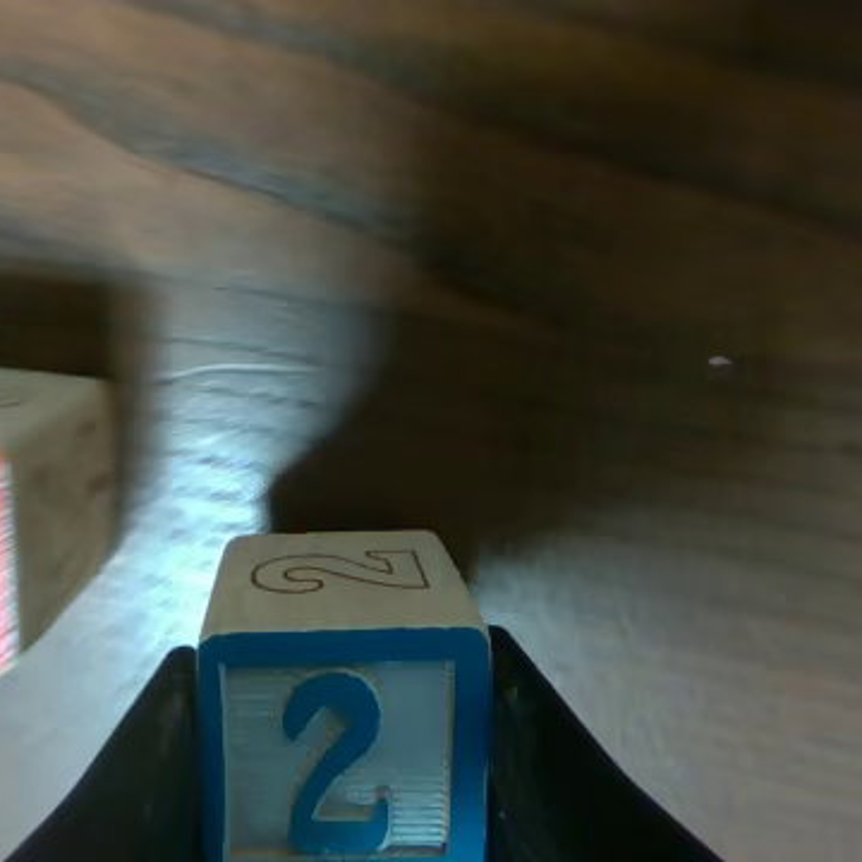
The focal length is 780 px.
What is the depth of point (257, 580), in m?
0.087
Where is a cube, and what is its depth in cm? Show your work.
Location: (343, 647)
Edge pixels: (199, 696), (492, 696)
Span in the image = 492 - 199 = 293 px
Actual span ≈ 2.8 cm
Distance from the camera = focal length · actual span / span in the image = 780 · 2.8 / 293 = 7.5 cm
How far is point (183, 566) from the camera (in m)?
0.116
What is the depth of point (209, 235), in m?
0.101
